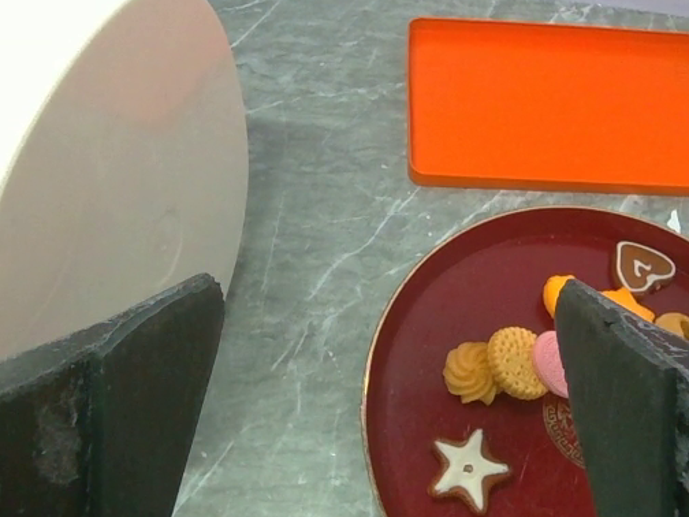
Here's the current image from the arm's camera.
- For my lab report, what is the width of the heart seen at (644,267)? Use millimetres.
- 45 millimetres
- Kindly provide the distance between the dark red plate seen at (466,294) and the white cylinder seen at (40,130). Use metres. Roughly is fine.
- 0.30 metres
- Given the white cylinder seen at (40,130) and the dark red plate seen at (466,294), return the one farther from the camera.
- the dark red plate
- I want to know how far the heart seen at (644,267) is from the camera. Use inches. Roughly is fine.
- 17 inches
